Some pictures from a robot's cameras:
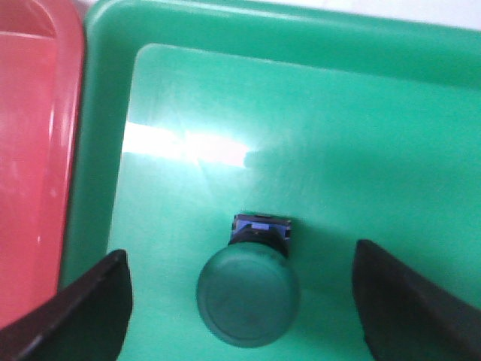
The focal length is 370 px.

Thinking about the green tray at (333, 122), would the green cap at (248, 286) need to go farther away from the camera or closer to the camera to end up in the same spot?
Farther

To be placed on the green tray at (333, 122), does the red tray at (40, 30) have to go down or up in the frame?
Down

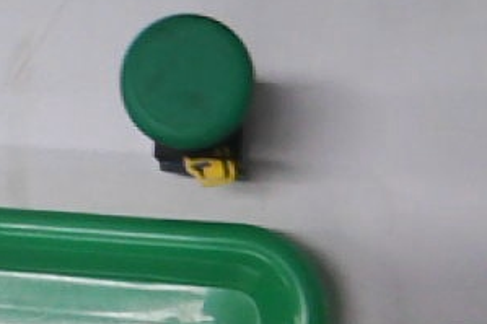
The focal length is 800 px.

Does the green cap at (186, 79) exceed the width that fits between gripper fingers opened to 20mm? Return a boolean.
True

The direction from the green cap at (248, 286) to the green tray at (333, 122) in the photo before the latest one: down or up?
Up

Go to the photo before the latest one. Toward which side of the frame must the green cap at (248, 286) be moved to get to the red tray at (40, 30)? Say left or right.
Left

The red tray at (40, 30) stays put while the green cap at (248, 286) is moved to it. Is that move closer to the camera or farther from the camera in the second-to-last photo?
Farther

